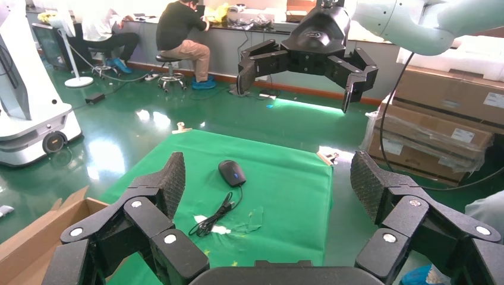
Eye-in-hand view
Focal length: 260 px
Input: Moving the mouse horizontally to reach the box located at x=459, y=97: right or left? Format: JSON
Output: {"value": "right"}
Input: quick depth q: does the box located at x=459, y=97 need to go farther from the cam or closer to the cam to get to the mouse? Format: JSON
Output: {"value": "closer"}
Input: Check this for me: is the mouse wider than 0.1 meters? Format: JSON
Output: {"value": false}
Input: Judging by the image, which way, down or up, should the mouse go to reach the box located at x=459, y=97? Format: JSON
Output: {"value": "up"}
